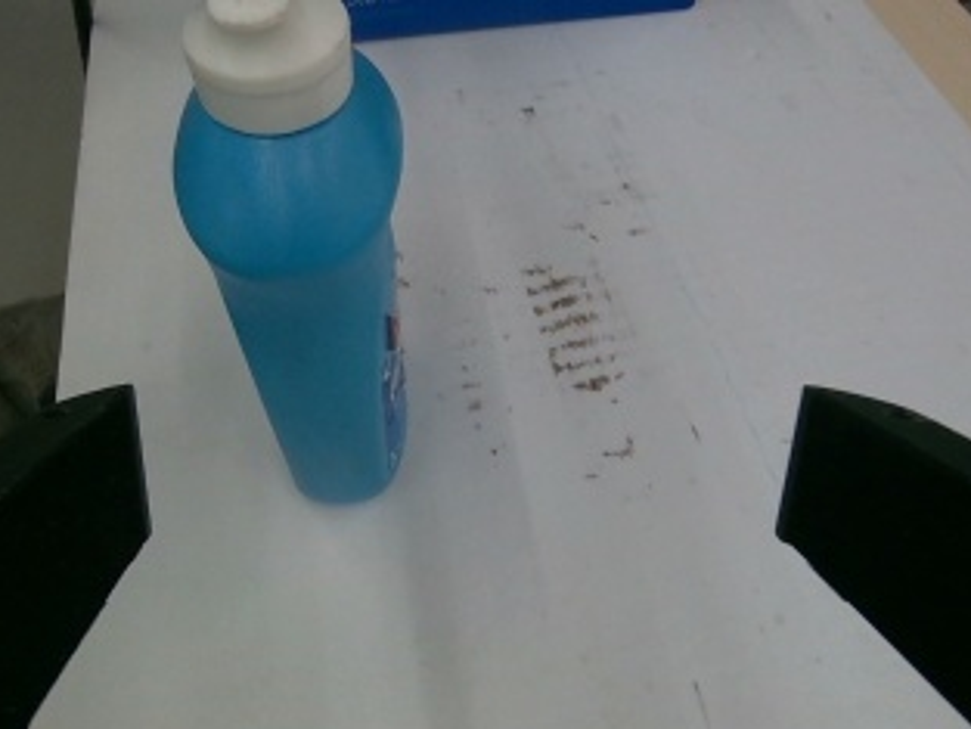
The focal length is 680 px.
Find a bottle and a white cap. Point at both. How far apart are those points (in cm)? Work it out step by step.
Bottle: pixel (286, 131), depth ≈ 13.4 cm
White cap: pixel (265, 48), depth ≈ 12.4 cm
Difference in the image plane ≈ 1.2 cm
Depth difference = 13.4 − 12.4 = 1.0 cm
Distance = √(difference in the image plane² + depth difference²) = √(1.2² + 1.0²) = 1.6 cm
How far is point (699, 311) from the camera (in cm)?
32.1
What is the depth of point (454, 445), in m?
0.29
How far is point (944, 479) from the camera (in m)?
0.07
